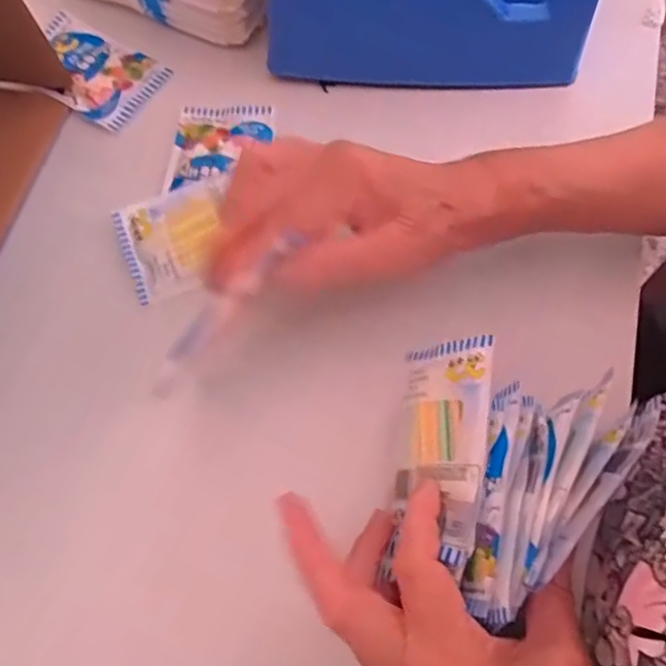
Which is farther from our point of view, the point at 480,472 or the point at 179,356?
the point at 179,356

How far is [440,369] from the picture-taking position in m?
0.31

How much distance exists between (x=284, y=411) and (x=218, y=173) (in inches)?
6.19

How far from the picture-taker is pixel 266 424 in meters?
0.41

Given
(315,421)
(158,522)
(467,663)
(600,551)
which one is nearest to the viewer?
(467,663)

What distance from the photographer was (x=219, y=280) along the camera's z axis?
1.010ft

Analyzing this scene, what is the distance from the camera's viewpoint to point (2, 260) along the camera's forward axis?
1.274 ft

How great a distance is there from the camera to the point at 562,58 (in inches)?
15.78

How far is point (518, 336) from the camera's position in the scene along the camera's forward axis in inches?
15.61

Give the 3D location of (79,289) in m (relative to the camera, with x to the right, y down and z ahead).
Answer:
(-0.160, -0.027, 0.401)

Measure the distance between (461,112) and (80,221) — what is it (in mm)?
267

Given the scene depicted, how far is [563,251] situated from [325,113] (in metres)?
0.19

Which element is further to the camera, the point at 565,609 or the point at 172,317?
the point at 172,317

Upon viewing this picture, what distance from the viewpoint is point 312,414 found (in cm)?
41.3

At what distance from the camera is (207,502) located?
1.262 feet

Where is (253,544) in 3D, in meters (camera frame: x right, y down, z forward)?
(-0.047, 0.125, 0.375)

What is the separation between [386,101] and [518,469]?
0.27m

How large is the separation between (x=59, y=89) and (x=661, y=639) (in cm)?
46.2

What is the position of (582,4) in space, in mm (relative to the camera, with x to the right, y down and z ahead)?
(147, -194, 373)

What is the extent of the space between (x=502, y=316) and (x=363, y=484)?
0.454 ft

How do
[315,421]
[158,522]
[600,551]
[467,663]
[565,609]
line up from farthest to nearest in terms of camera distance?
[315,421]
[158,522]
[600,551]
[565,609]
[467,663]

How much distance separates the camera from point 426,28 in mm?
388

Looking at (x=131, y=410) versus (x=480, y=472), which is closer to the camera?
(x=480, y=472)
